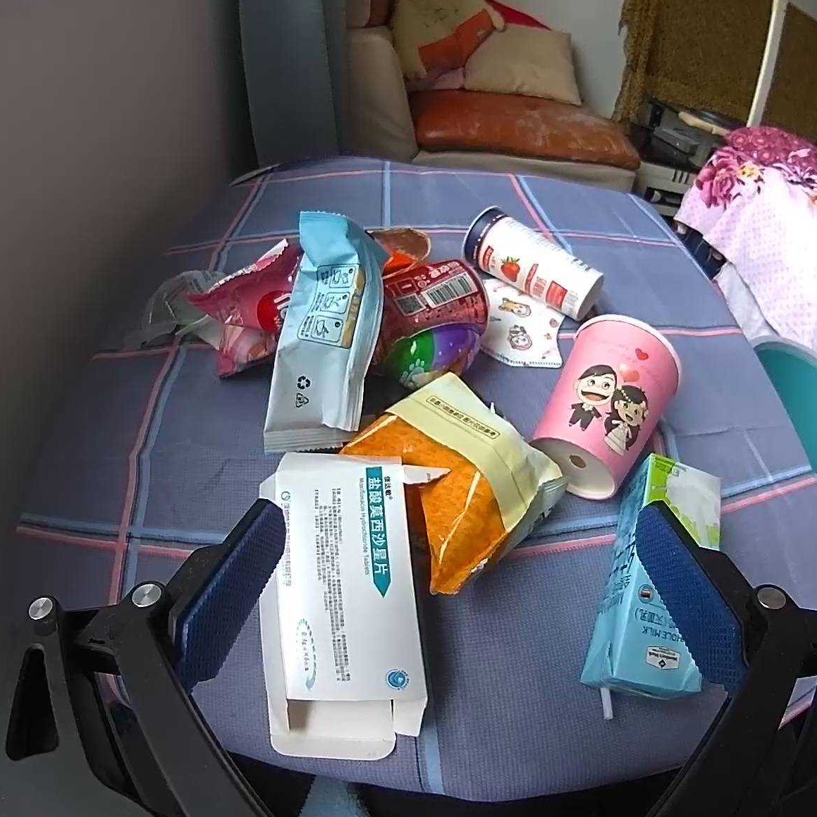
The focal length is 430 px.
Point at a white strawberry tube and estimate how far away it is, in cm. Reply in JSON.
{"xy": [535, 267], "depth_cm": 31.9}
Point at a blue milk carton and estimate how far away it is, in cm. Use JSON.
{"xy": [648, 605], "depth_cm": 16.1}
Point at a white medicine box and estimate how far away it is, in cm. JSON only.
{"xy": [345, 584], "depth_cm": 16.4}
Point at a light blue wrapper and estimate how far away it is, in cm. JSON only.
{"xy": [323, 330], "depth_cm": 21.1}
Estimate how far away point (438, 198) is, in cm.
46.6
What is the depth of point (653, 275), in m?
0.40
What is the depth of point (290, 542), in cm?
17.1
